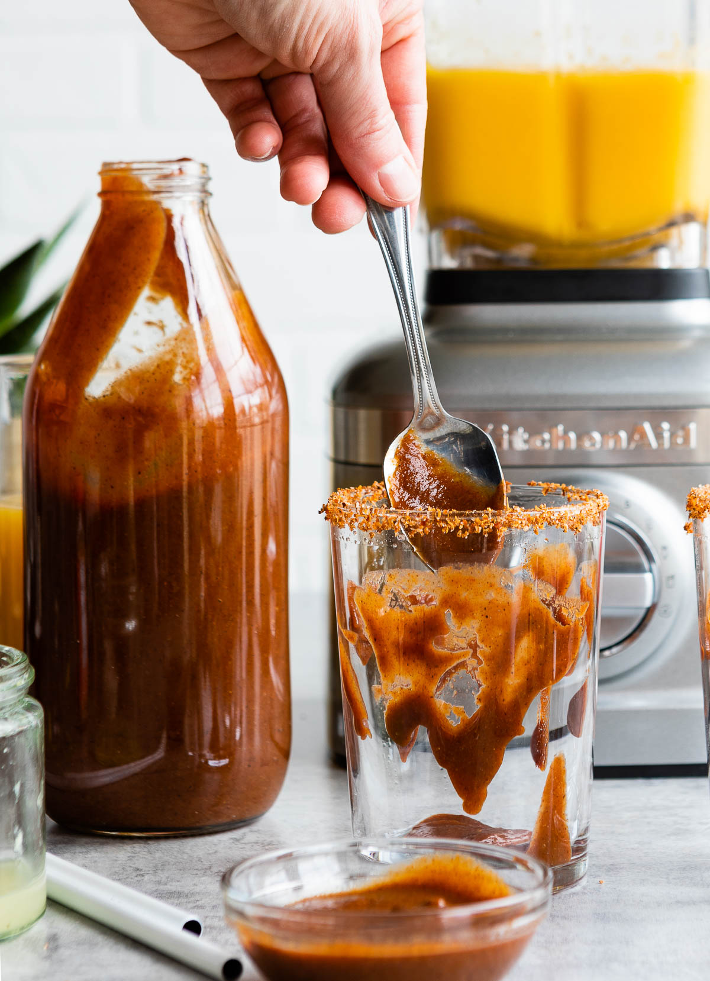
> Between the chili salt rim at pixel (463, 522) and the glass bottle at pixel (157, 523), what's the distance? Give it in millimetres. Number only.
113
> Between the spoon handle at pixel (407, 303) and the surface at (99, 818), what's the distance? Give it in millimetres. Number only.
203
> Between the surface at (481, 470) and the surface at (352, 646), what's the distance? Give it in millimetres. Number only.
74
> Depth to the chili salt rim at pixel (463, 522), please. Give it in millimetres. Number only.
510
